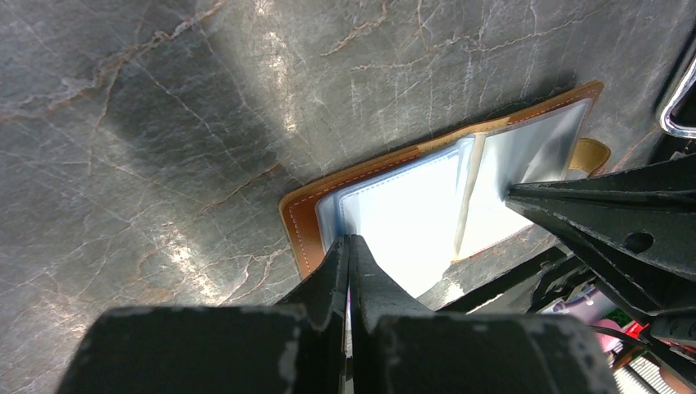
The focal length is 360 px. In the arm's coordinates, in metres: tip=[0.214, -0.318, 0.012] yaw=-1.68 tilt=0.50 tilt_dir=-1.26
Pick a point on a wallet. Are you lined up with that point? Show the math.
Wallet: at (418, 199)
Going straight down, the gripper lands at: (341, 231)
Offset right in the image: about 0.036 m
Offset up in the image: about 0.008 m
Image right, in the arm's axes = (cos(yaw), sin(yaw)) = (cos(-1.68), sin(-1.68)) = (-0.109, -0.994)
Image up, in the arm's axes = (-sin(yaw), cos(yaw)) = (0.994, -0.109)
Move = offset right * image right + offset up * image up = 0.036 * (-0.109, -0.994) + 0.008 * (0.994, -0.109) = (0.004, -0.037) m
Goal = tip + move = (0.214, -0.318) + (0.004, -0.037) = (0.218, -0.355) m
Distance to move = sqrt(0.004^2 + (-0.037)^2) = 0.037 m
Lined up (within 0.02 m)? 0.037 >= 0.02, so no
